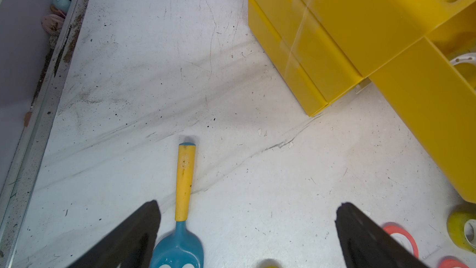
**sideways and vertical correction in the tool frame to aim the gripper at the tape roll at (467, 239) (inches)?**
right by 12.1 in / down by 7.3 in

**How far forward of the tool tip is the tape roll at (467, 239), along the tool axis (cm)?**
9.3 cm

